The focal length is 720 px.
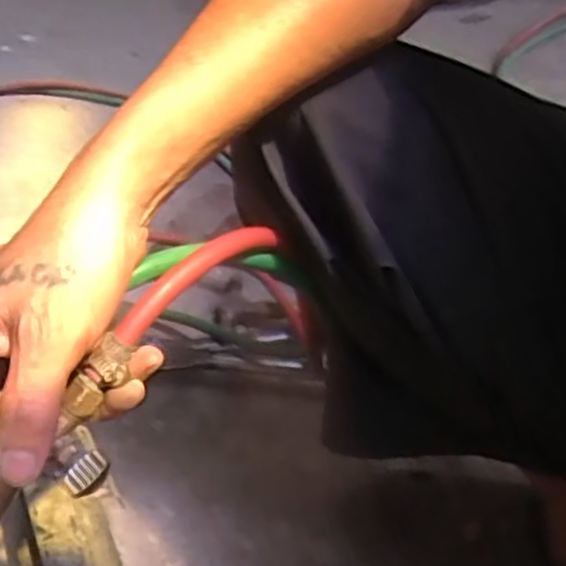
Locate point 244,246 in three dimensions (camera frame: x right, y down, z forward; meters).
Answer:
(-0.021, -0.019, 0.367)

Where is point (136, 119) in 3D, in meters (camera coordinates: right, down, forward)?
(-0.065, -0.072, 0.309)

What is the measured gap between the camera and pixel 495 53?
3.817 feet

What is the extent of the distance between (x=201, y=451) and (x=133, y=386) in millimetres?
387

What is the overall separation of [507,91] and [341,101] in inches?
5.14

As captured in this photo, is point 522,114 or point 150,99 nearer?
point 150,99

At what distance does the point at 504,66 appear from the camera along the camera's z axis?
113.9 centimetres

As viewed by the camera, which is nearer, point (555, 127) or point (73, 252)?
point (73, 252)

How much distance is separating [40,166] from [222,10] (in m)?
0.731

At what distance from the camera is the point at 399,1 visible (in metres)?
0.355

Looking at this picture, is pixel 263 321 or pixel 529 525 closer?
pixel 529 525

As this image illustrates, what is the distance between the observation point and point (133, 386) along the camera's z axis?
1.054 ft

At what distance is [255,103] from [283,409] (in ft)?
1.475

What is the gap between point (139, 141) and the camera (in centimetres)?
30.5

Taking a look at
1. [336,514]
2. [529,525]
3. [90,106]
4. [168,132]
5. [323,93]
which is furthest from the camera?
[90,106]

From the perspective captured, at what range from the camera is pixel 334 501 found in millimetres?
653

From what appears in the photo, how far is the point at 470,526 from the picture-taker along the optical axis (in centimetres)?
60.5

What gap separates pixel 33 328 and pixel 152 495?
16.17 inches

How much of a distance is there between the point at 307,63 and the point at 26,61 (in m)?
1.084

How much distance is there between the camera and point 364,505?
2.120 ft

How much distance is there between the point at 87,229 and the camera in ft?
0.942

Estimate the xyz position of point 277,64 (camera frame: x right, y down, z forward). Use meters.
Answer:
(-0.004, -0.101, 0.332)

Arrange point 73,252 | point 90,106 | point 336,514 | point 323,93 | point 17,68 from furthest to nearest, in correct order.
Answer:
point 17,68, point 90,106, point 336,514, point 323,93, point 73,252
